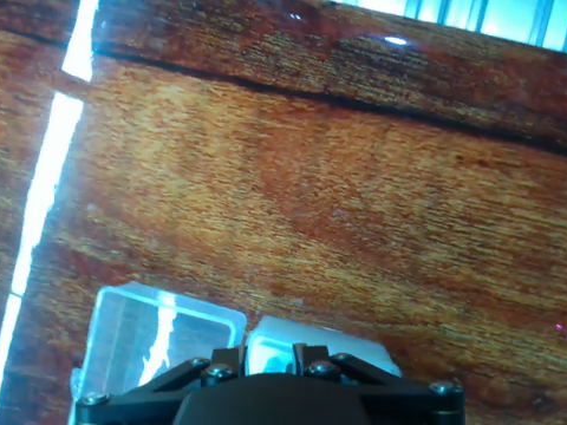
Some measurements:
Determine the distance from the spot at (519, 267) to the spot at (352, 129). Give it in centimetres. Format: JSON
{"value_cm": 13.7}

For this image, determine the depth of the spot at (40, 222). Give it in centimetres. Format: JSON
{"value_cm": 35.9}

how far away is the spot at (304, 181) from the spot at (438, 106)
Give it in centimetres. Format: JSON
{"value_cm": 9.8}

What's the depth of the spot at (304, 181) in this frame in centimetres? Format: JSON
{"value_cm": 34.8}

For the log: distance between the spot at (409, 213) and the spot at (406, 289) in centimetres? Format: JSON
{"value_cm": 5.0}

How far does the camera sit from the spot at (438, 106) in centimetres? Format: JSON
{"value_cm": 34.0}

